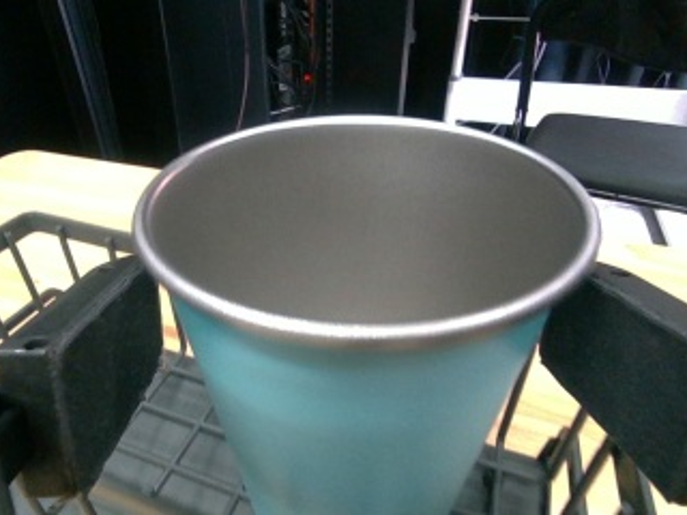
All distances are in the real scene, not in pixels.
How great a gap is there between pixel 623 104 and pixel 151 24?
1408 mm

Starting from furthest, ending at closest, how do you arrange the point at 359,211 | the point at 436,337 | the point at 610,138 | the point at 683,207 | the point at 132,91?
1. the point at 132,91
2. the point at 610,138
3. the point at 683,207
4. the point at 359,211
5. the point at 436,337

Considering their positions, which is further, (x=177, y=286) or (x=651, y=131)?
(x=651, y=131)

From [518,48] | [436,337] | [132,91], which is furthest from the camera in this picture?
[518,48]

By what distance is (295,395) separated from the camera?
2.50 inches

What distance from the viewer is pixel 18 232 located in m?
0.186

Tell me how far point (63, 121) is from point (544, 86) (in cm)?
150.0

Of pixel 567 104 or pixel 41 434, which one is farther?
pixel 567 104

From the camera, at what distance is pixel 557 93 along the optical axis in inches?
60.61

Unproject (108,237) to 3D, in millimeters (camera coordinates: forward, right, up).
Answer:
(184, -97, 8)

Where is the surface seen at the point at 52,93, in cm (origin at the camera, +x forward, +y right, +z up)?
(126.8, -83.8, 47.4)

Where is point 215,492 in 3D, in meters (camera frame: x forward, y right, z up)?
(0.164, -0.046, -0.085)

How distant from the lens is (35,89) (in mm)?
1214

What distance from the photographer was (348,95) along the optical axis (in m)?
1.724

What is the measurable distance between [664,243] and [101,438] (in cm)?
168.9

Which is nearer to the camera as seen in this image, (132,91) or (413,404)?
(413,404)

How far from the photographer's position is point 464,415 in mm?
67

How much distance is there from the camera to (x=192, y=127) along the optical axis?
138.2 cm

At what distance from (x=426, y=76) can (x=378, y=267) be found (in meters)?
1.772

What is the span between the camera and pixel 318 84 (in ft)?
5.974

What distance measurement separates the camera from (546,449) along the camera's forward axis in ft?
0.573

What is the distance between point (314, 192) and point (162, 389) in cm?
13.6

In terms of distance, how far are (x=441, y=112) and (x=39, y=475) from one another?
1871 millimetres
